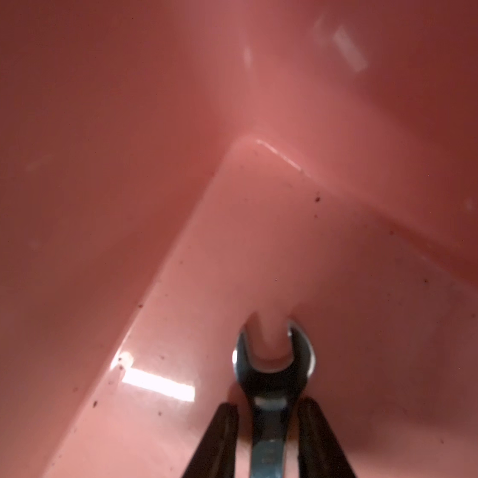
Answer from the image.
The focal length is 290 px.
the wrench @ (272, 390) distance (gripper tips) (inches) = 0.4
